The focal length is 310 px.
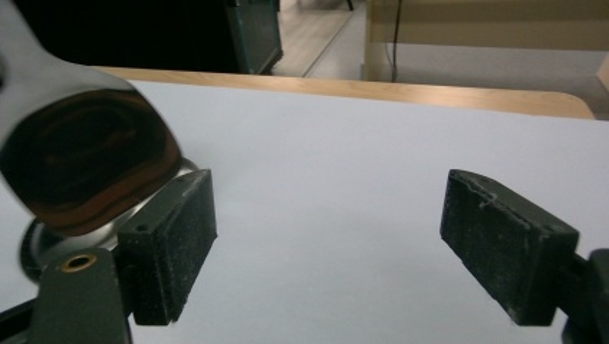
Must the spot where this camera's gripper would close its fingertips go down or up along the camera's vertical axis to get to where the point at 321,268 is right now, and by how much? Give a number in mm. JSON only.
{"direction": "down", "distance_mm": 55}

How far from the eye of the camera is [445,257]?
0.201 meters

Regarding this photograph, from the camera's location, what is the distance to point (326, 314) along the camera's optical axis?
182 mm

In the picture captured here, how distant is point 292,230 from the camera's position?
231 millimetres

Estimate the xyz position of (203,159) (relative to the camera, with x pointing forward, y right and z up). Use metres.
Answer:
(0.308, -0.099, 0.013)

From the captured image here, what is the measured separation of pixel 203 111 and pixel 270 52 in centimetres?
179.7

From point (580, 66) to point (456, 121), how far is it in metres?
2.071

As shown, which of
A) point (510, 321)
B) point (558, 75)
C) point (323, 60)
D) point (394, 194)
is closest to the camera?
point (510, 321)

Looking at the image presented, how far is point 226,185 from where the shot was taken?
0.277m

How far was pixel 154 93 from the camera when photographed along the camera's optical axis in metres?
0.431

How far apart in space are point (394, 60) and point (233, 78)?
116.5 cm

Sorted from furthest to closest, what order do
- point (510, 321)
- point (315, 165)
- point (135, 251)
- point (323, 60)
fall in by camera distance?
point (323, 60)
point (315, 165)
point (510, 321)
point (135, 251)

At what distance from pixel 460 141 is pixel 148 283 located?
0.949ft

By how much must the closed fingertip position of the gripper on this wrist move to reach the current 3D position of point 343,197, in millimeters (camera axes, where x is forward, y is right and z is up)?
(138, 24, -11)

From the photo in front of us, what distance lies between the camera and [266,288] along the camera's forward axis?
0.199 metres

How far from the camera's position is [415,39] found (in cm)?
135.4

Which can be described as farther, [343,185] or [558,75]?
[558,75]

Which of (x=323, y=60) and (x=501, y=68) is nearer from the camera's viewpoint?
(x=501, y=68)

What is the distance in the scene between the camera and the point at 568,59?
1814mm

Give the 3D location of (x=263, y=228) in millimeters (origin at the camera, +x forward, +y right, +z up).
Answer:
(236, -30, -42)

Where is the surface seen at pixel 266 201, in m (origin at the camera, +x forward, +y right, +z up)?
(0.256, -0.030, -0.023)

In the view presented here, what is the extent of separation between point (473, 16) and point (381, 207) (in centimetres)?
133.7

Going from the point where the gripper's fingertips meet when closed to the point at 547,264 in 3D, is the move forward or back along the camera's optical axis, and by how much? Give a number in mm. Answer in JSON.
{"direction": "back", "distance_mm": 47}

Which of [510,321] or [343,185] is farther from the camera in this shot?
[343,185]

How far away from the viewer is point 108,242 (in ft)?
0.769

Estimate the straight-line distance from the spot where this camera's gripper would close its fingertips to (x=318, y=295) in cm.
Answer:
10.4

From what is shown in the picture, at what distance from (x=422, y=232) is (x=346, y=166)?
0.292 ft
